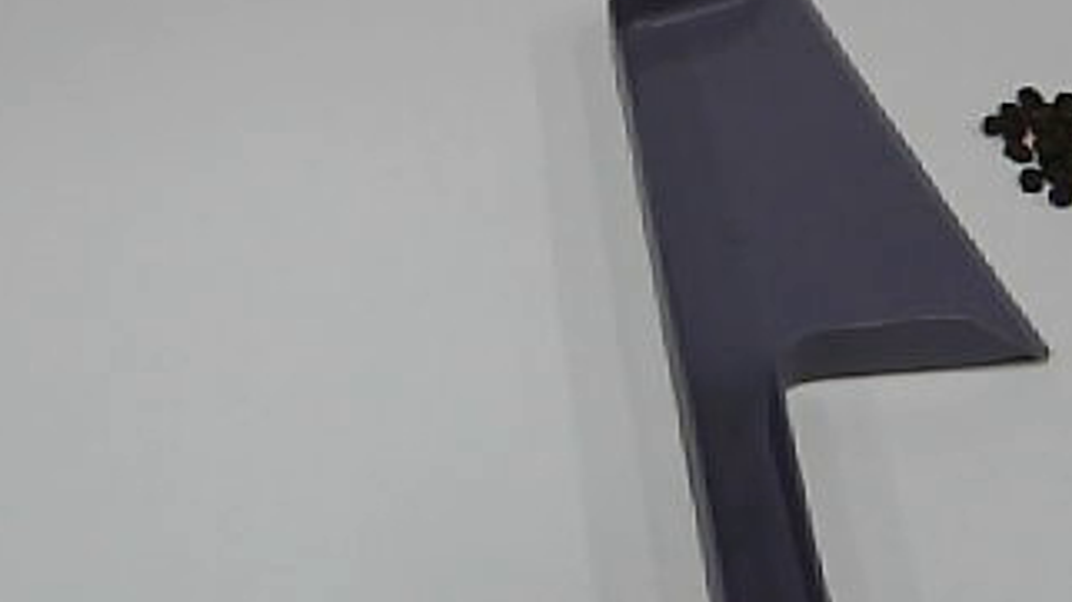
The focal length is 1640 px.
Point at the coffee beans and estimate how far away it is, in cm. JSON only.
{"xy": [1057, 138], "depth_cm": 56.6}
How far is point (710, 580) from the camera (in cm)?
44.4
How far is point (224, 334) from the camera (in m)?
0.513
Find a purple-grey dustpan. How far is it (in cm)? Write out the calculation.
Location: (780, 181)
Edge pixels: (674, 384), (1025, 322)
Size in the image = √((1025 − 674)² + (384 − 322)²) = 356 px
Physical size ≈ 11.1 cm
Distance from the camera = focal length × physical size / size in the image = 1640 × 11.1 / 356 = 51.1 cm
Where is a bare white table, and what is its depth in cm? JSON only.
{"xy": [164, 414], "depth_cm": 49.1}
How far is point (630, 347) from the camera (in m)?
0.506
